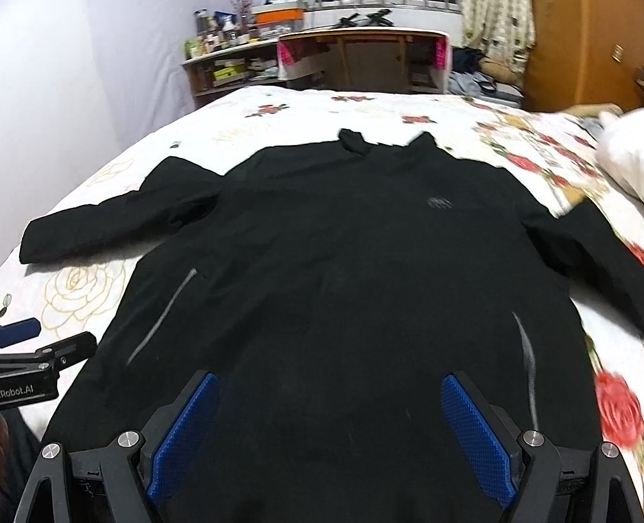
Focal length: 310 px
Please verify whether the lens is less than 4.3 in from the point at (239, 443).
no

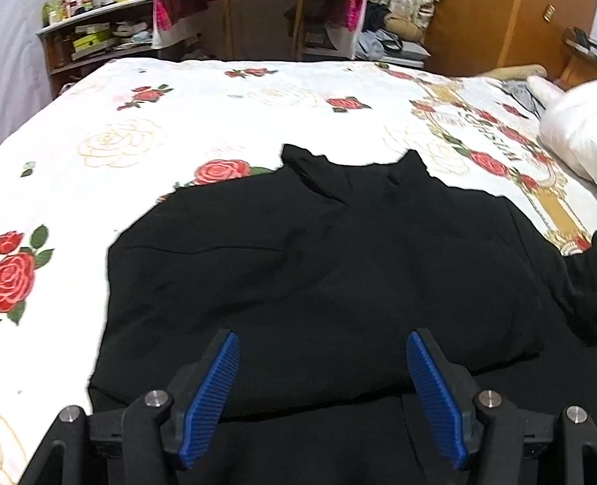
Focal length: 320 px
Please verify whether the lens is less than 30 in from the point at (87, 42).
no

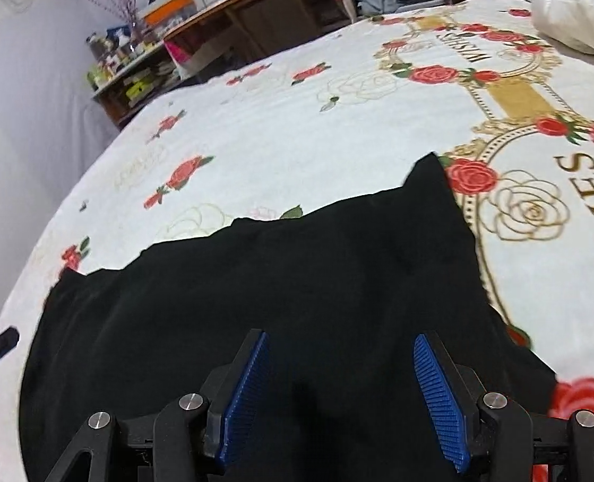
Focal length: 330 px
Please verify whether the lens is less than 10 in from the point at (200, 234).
no

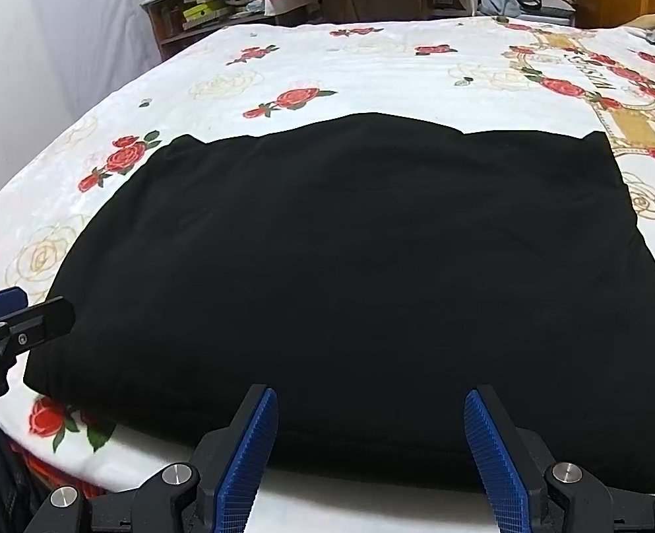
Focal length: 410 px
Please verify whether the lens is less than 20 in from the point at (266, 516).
yes

